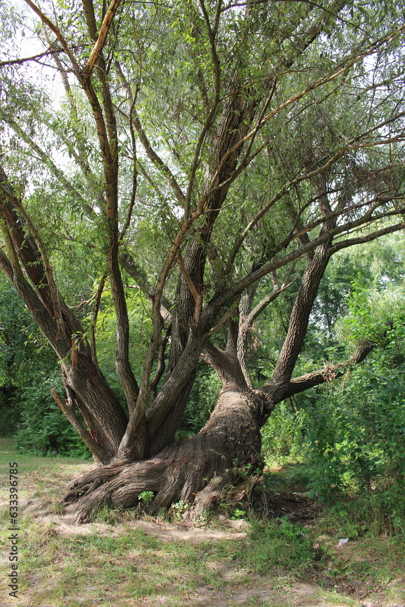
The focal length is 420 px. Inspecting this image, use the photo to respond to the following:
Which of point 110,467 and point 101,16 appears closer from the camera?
point 101,16

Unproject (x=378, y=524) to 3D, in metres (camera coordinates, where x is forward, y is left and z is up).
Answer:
(3.96, -1.65, -2.07)

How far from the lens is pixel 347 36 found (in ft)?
13.6

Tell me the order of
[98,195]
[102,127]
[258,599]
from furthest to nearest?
1. [98,195]
2. [102,127]
3. [258,599]

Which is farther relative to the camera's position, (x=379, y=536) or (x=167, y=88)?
(x=167, y=88)

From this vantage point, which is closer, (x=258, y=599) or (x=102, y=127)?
(x=258, y=599)

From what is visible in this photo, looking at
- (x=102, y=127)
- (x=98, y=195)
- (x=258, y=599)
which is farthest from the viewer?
(x=98, y=195)

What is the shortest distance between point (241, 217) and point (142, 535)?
361 centimetres

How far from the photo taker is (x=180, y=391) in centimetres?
523

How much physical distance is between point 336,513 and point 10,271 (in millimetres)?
4504

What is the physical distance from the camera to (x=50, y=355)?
10703 mm

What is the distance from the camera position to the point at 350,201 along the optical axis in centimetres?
537

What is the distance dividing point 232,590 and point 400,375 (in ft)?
10.3

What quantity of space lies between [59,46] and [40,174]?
1.33 metres

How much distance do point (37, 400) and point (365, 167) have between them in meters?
8.53

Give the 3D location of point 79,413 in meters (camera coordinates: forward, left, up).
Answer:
(9.40, 2.74, -2.45)

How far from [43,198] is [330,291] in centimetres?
1610

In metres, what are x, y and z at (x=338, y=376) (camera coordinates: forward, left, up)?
(7.20, -2.32, -1.25)

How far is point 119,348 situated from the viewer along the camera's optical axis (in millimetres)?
4961

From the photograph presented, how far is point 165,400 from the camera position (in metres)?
5.15

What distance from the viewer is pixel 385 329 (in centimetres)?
670

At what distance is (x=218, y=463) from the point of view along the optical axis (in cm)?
495

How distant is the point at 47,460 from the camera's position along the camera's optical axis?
309 inches
